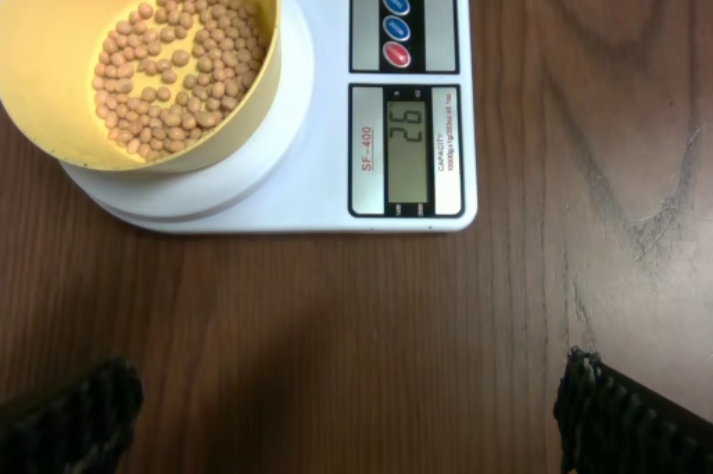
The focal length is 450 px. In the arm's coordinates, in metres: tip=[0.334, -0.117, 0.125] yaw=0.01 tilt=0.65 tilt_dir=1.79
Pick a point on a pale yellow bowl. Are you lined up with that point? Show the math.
Pale yellow bowl: pixel (60, 10)
Where the gripper would land if lowered vertically: (389, 340)
Gap right in the image ≈ -0.141 m
Gap up in the image ≈ 0.145 m
Image right, in the arm's axes = (cos(yaw), sin(yaw)) = (cos(0.01), sin(0.01)) = (1.000, 0.010)
Image up, in the arm's axes = (-sin(yaw), cos(yaw)) = (-0.010, 1.000)
Move = gap right × image right + gap up × image up = -0.141 × (1.000, 0.010) + 0.145 × (-0.010, 1.000) = (-0.142, 0.144) m
Target = tip + move = (0.334, -0.117) + (-0.142, 0.144) = (0.192, 0.027) m
Distance to move = √((-0.142)² + 0.144²) = 0.202 m
Lined up (within 0.02 m)? 0.202 ≥ 0.02, so no
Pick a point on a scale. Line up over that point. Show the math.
Scale: pixel (353, 162)
Where the gripper would land if lowered vertically: (389, 340)
Gap right in the image ≈ -0.015 m
Gap up in the image ≈ 0.085 m
Image right, in the arm's axes = (cos(yaw), sin(yaw)) = (cos(0.01), sin(0.01)) = (1.000, 0.010)
Image up, in the arm's axes = (-sin(yaw), cos(yaw)) = (-0.010, 1.000)
Move = gap right × image right + gap up × image up = -0.015 × (1.000, 0.010) + 0.085 × (-0.010, 1.000) = (-0.016, 0.085) m
Target = tip + move = (0.334, -0.117) + (-0.016, 0.085) = (0.318, -0.032) m
Distance to move = √((-0.016)² + 0.085²) = 0.086 m
Lined up before the move (within 0.02 m)? 0.086 ≥ 0.02, so no
